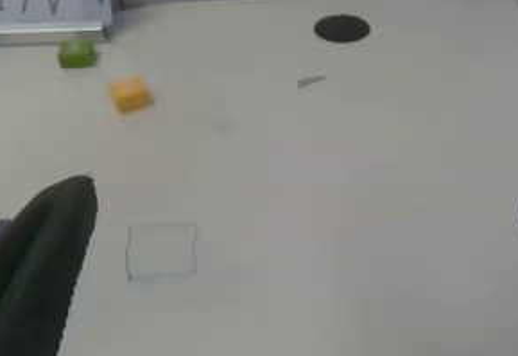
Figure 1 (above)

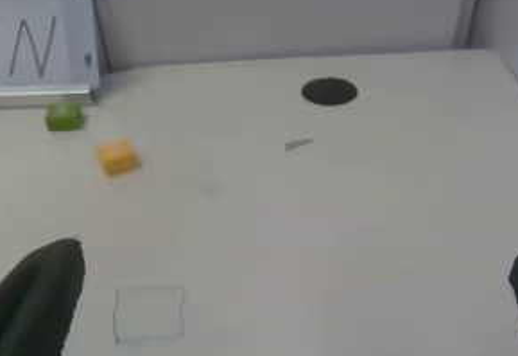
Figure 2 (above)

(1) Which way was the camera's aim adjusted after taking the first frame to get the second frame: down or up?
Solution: up
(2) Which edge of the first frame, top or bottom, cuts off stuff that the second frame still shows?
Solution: top
